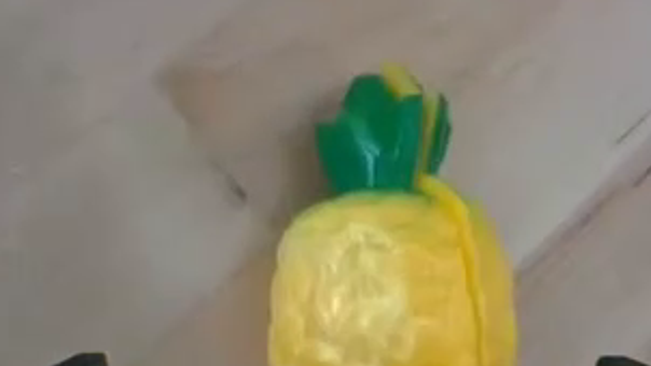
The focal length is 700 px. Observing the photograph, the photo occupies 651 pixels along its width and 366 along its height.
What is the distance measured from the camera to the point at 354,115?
0.144 metres

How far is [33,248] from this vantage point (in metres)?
0.136

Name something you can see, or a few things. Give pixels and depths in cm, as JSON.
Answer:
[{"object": "yellow pineapple", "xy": [391, 308], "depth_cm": 11.7}]

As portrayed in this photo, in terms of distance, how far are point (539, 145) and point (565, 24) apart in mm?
32

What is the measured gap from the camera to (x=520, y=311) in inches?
6.93

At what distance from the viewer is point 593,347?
0.184m

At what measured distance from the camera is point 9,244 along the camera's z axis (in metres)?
0.135

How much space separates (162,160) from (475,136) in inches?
3.00

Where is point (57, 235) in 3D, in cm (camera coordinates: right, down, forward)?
(-5.4, 1.1, 13.8)

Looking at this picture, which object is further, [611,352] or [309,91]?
[611,352]

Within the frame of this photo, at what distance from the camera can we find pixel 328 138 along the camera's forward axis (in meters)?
0.146

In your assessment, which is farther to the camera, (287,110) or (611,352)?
(611,352)

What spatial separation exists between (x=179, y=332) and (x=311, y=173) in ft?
0.150

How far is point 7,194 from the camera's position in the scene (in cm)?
13.5

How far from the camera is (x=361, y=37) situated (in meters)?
0.166

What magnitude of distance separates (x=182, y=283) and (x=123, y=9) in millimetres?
58

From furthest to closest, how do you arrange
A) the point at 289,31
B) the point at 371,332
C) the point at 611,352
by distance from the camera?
the point at 611,352, the point at 289,31, the point at 371,332

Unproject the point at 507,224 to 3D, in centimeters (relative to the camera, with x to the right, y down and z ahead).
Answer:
(4.5, 1.1, 17.7)
